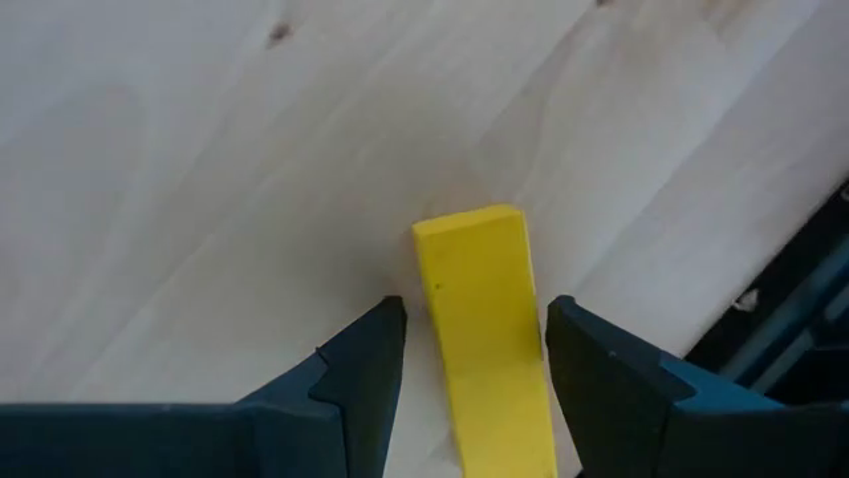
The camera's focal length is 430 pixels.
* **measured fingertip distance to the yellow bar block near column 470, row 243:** 0.023 m.
